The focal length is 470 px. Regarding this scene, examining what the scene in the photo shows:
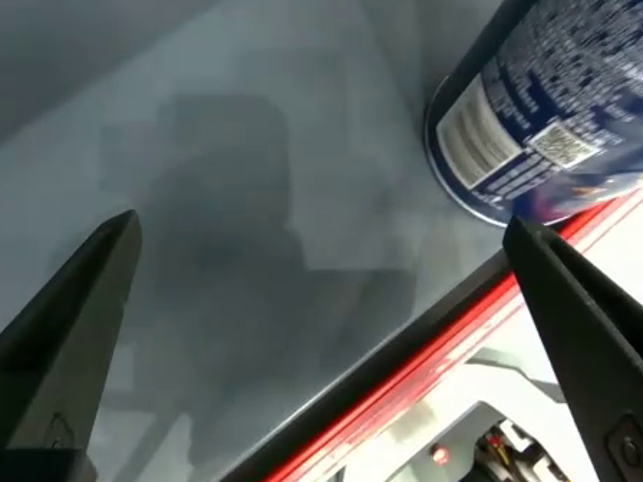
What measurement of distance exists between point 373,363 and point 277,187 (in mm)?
70

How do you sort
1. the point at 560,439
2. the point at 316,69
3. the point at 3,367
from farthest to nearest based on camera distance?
the point at 560,439
the point at 316,69
the point at 3,367

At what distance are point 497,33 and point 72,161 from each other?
14.4cm

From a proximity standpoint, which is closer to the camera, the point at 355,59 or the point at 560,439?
the point at 355,59

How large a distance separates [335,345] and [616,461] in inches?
3.41

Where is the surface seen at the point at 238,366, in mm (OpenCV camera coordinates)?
(-28, 42, 155)

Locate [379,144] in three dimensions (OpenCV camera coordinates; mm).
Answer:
(21, -36, 176)

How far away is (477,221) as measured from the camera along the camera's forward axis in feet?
0.57

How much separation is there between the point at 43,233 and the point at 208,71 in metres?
0.08

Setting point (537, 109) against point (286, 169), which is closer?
point (537, 109)

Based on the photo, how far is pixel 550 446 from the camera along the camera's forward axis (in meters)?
0.92

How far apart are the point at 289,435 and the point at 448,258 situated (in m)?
0.08

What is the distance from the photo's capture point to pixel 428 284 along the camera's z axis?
0.546ft

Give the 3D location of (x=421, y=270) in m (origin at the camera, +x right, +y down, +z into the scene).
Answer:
(0.035, 0.010, 0.167)

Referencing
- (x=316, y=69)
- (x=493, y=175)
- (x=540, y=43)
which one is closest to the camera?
(x=540, y=43)

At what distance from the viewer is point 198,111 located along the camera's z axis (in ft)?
0.57

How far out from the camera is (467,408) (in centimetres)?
89.3

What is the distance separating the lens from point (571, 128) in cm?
11.8

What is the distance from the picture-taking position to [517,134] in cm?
13.0

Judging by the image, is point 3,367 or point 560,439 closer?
point 3,367

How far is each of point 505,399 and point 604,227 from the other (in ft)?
2.69

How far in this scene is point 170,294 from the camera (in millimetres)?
159

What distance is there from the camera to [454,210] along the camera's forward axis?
0.568 ft
